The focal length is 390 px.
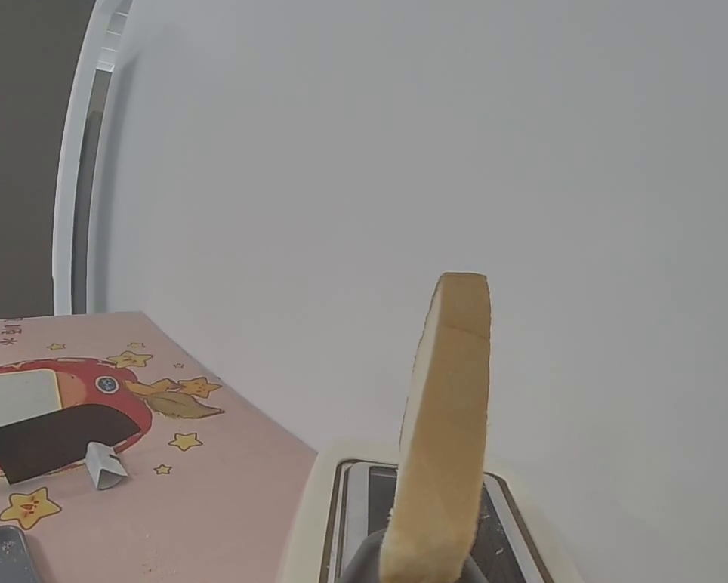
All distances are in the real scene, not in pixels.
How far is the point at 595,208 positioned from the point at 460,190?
0.123 metres

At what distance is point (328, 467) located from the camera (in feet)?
0.676

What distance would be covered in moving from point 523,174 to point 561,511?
0.286 meters

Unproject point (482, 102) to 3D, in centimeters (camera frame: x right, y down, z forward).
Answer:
(10.5, -17.7, 33.5)

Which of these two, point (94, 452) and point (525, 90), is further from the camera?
point (94, 452)

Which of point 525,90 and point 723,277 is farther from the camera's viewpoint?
point 525,90

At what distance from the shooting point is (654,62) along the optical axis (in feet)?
0.758

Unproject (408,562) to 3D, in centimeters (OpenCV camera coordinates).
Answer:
(0.7, 4.6, 5.8)

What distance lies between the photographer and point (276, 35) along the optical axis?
567mm

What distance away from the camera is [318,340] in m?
0.477

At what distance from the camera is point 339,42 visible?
470 mm

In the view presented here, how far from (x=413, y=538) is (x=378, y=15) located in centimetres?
52.3

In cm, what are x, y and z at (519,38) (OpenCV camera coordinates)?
(13.4, -23.6, 31.0)

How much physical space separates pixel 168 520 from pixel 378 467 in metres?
0.256

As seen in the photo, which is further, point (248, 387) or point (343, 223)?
point (248, 387)

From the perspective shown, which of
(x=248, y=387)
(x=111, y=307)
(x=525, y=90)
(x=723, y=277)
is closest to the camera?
(x=723, y=277)

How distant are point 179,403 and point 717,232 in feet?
2.164

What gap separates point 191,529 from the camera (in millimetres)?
317

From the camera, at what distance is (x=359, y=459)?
21.5 cm

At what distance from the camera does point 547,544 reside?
15.3cm

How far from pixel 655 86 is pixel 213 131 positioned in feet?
2.252

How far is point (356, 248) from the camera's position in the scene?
0.436 meters

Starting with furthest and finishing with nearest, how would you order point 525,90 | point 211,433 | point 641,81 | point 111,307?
1. point 111,307
2. point 211,433
3. point 525,90
4. point 641,81
